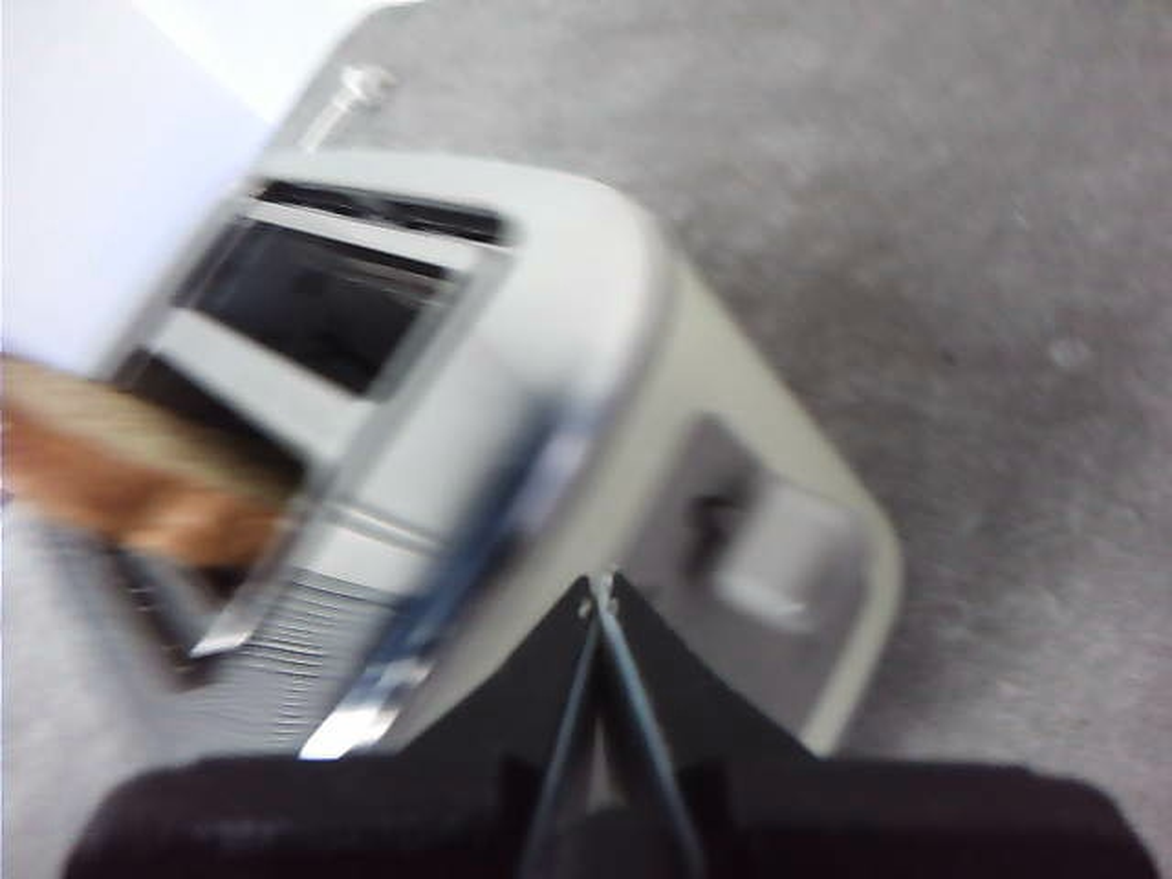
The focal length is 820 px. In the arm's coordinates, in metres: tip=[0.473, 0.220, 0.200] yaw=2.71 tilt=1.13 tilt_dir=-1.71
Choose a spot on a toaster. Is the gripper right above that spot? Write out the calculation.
Toaster: at (506, 394)
Going straight down, the gripper lands at: (902, 865)
Gap right in the image ≈ -0.018 m
Gap up in the image ≈ 0.048 m
Image right, in the arm's axes = (cos(yaw), sin(yaw)) = (cos(2.71), sin(2.71)) = (-0.908, 0.418)
Image up, in the arm's axes = (-sin(yaw), cos(yaw)) = (-0.418, -0.908)
Move = gap right × image right + gap up × image up = -0.018 × (-0.908, 0.418) + 0.048 × (-0.418, -0.908) = (-0.004, -0.051) m
Goal = tip + move = (0.473, 0.220) + (-0.004, -0.051) = (0.469, 0.169) m
Length of the move = √((-0.004)² + (-0.051)²) = 0.051 m
Lined up (within 0.02 m)? 0.051 ≥ 0.02, so no
